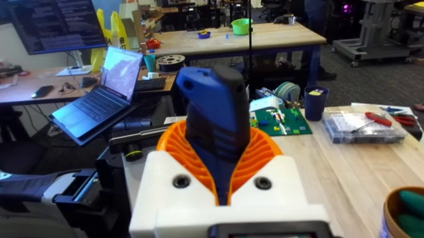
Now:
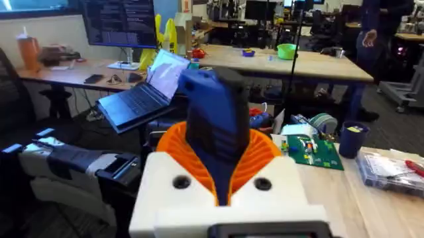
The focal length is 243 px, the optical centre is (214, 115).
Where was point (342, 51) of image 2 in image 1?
[294, 17]
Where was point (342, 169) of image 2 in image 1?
[311, 133]
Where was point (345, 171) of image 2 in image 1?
[314, 134]
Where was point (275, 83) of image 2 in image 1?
[237, 60]
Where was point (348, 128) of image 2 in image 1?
[310, 93]
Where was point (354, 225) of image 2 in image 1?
[329, 183]
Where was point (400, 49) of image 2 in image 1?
[346, 6]
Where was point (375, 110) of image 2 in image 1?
[333, 68]
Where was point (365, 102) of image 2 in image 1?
[322, 63]
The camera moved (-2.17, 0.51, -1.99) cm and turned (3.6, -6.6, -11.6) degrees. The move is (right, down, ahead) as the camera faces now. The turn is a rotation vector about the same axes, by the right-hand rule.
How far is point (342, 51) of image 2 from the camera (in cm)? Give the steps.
Same point in image 1: (294, 17)
Lens distortion: small
With the camera's turn undone = (294, 17) rotated by (-3.6, 6.6, 11.6) degrees = (342, 51)
Shift in x = 342 - 342 = 0 px, too small to triangulate
Depth by eye: about 267.3 cm
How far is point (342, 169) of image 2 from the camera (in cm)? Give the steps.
Same point in image 1: (311, 133)
Lens distortion: small
With the camera's turn undone = (311, 133) rotated by (-3.6, 6.6, 11.6) degrees = (338, 173)
Shift in x = 338 - 342 = -4 px, too small to triangulate
Depth by eye: about 73.9 cm
